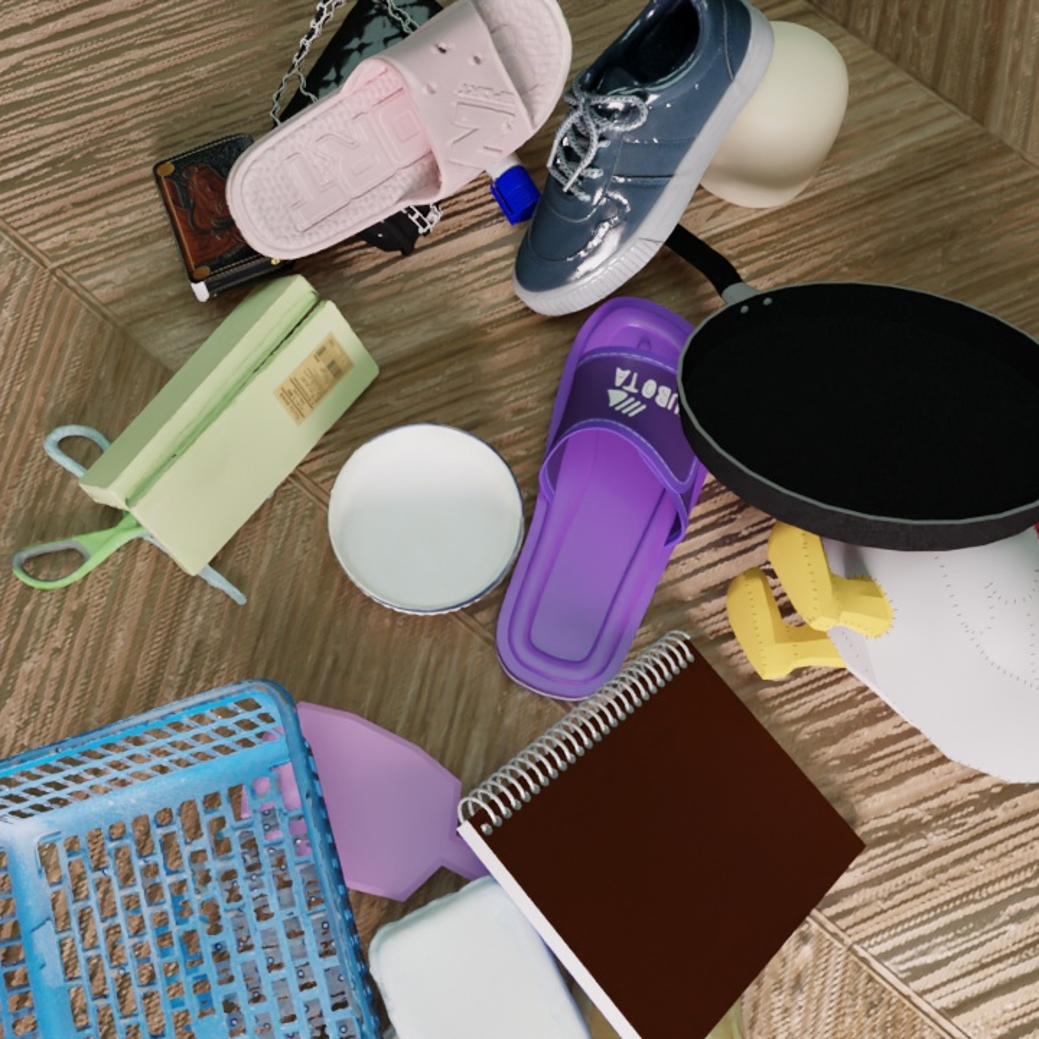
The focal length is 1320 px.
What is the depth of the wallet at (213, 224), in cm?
87.2
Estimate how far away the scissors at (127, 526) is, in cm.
84.5
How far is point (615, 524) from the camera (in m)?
0.77
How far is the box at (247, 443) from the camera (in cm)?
84.4
